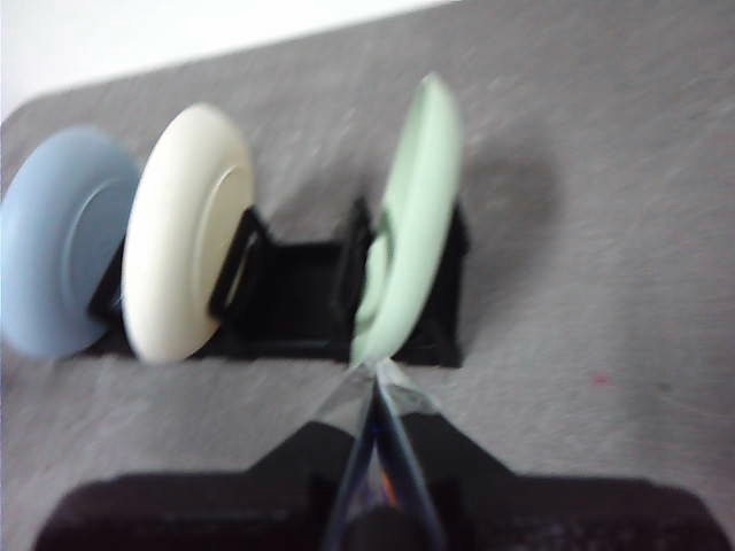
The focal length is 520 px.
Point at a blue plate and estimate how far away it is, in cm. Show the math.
Pixel: (57, 253)
Opposite edges: (34, 357), (83, 126)
Apparent size = √((83 - 34)² + (357 - 126)²) = 236 px
Physical size ≈ 18.7 cm
Depth = focal length × physical size / apparent size = 520 × 18.7 / 236 = 41.2 cm
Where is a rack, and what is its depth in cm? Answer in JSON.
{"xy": [299, 304], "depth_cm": 45.7}
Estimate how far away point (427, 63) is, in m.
0.61
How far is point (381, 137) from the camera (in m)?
0.56
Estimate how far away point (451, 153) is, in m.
0.27
